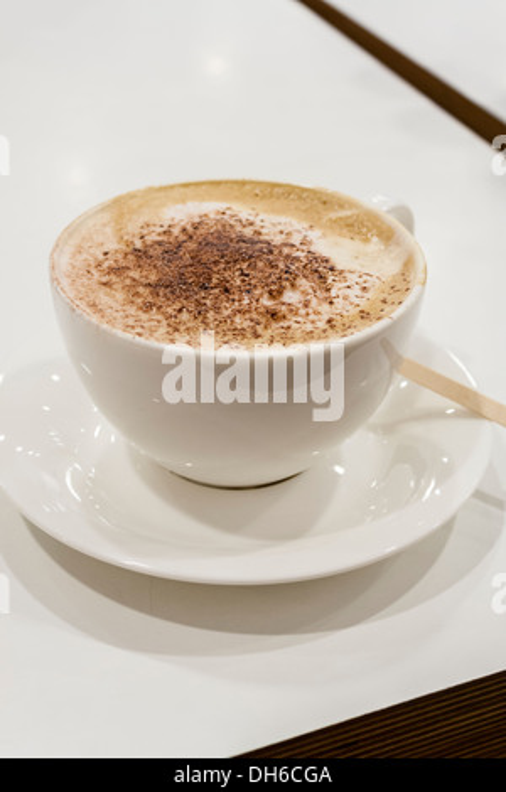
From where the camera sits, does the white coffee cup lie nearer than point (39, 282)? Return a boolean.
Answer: true
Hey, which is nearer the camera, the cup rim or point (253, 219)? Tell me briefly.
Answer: The cup rim, by the look of it.
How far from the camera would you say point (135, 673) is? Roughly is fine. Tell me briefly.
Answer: Roughly 40 cm.
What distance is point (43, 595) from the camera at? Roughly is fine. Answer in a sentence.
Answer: I'd estimate 42 cm.
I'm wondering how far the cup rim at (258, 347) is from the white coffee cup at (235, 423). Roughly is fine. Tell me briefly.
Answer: Looks like 2 cm.
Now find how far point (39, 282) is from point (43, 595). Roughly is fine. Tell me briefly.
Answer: Around 20 cm, point to point.
